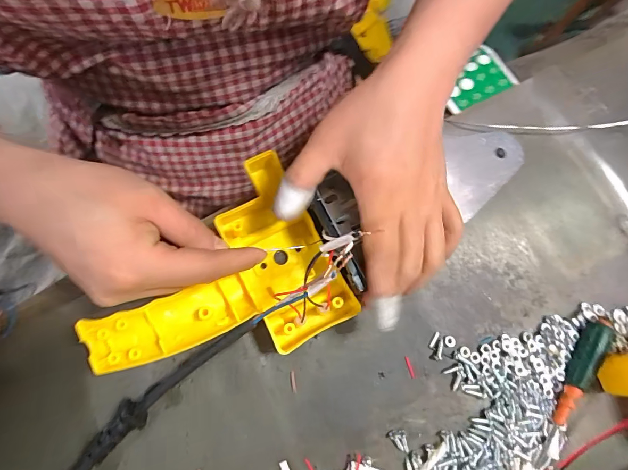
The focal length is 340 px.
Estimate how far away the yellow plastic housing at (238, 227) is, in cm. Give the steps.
Edges: (88, 365), (320, 235)
True size: about 17.6 cm
Size in the image = sqrt((320 - 88)^2 + (365 - 235)^2) = 266 px
Distance from the camera = focal length * true size / size in the image = 340 * 17.6 / 266 = 22.5 cm
